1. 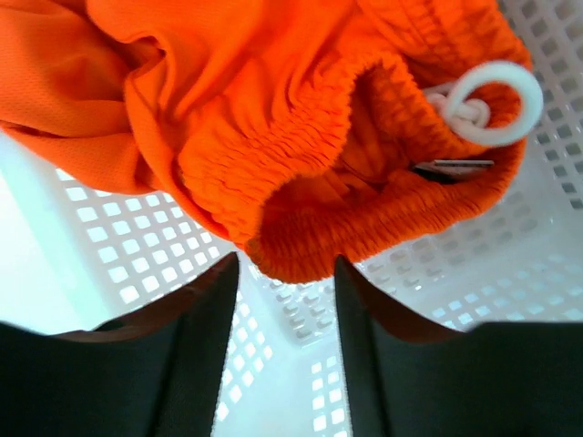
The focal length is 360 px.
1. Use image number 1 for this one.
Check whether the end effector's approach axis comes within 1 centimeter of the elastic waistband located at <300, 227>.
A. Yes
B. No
B. No
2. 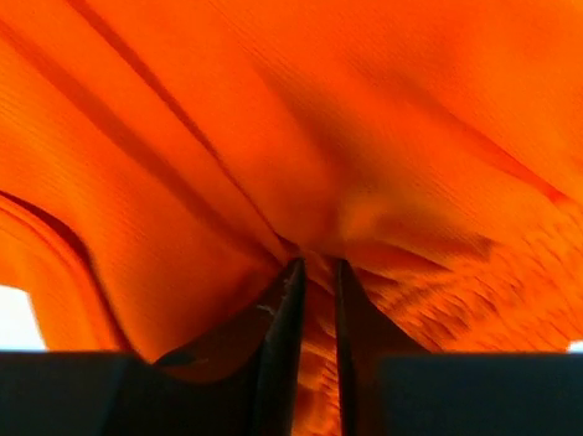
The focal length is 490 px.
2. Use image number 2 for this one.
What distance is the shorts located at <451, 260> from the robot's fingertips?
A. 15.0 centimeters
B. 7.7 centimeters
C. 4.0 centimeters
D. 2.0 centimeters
C. 4.0 centimeters
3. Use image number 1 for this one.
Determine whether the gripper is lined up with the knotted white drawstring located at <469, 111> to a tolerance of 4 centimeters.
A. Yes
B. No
B. No
